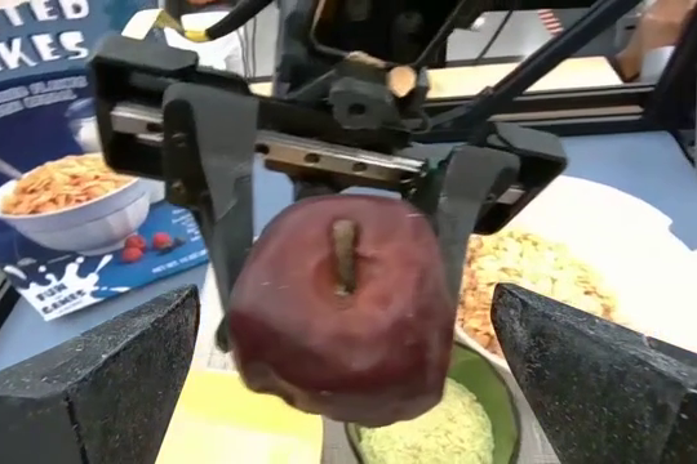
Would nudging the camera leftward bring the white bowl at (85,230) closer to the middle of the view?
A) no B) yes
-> B
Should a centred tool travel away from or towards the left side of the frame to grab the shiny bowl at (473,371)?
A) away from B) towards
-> A
